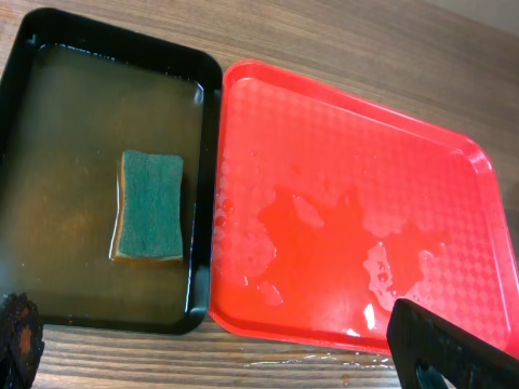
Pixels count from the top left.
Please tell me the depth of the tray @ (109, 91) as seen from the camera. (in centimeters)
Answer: 34.6
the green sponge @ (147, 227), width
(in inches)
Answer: 1.9
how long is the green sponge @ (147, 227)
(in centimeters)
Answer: 8.9
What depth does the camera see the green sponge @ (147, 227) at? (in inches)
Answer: 11.2
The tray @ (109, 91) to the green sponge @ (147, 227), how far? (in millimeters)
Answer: 151
